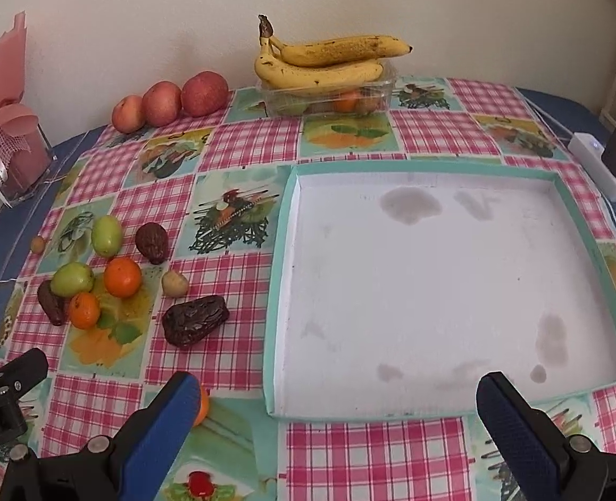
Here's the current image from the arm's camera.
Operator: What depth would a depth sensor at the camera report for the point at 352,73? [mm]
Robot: It's about 375 mm away.
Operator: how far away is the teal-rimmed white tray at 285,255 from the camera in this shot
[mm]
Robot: It's 274 mm away.
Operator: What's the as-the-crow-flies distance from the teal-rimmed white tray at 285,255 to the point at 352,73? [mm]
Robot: It's about 264 mm.
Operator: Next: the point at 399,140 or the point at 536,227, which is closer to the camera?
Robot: Closer: the point at 536,227
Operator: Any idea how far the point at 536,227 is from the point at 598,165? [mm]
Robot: ~184 mm
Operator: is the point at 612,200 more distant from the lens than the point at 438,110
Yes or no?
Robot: no
